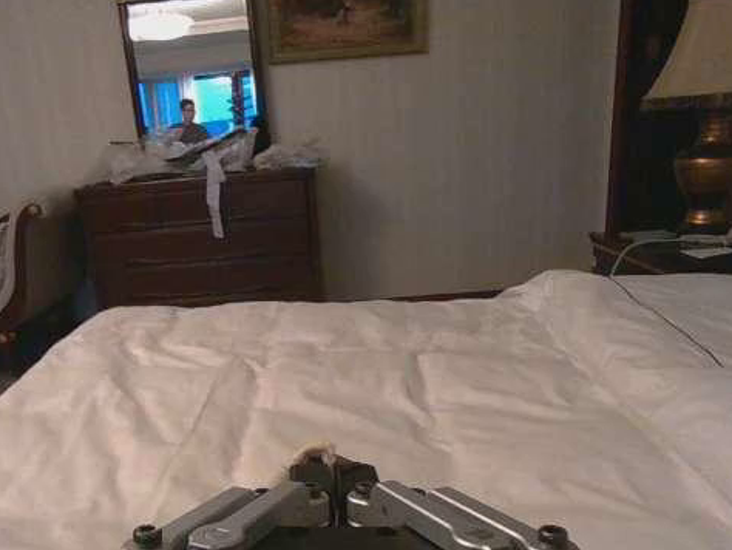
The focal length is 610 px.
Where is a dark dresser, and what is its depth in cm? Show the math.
Pixel: (153, 249)
Edge pixels: (87, 249), (317, 233)
Size in pixels = √((317 - 87)² + (249 - 233)²) = 231 px
Real size ≈ 115.0 cm
Distance = focal length × real size / size in pixels = 610 × 115.0 / 231 = 303.7 cm
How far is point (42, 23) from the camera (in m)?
3.165
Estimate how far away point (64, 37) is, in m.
3.182
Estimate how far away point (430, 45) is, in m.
3.118
